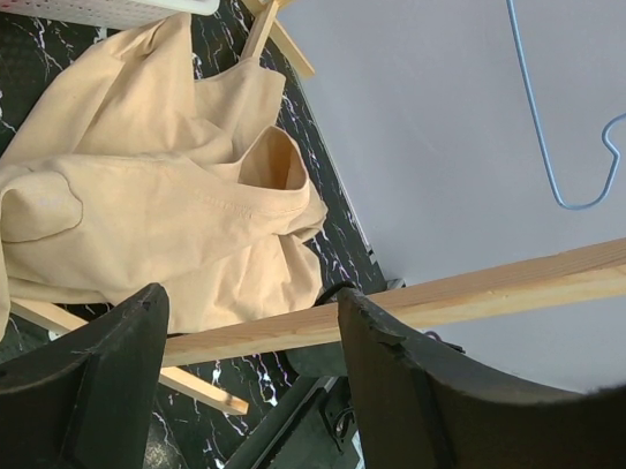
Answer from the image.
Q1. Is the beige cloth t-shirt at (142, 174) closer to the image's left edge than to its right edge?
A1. yes

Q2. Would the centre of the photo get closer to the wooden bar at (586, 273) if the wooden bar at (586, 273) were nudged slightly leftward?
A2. yes

